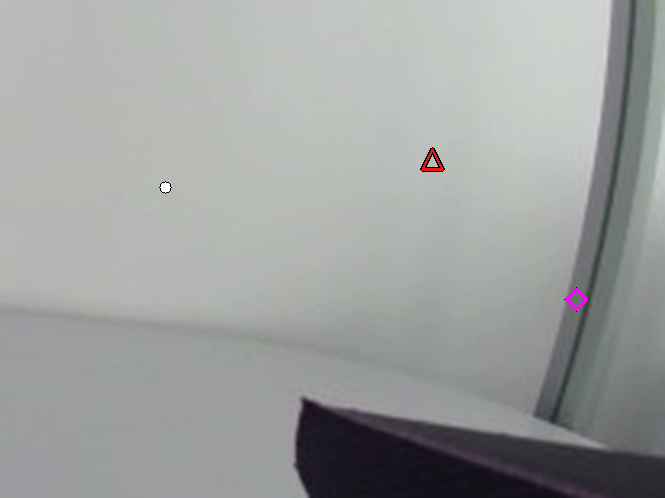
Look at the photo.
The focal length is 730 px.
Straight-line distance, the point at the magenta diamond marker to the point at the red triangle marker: twenty-five centimetres.
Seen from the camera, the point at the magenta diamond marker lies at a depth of seventy-six centimetres.
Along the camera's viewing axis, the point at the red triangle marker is eighty-nine centimetres out.
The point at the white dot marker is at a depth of seventy-seven centimetres.
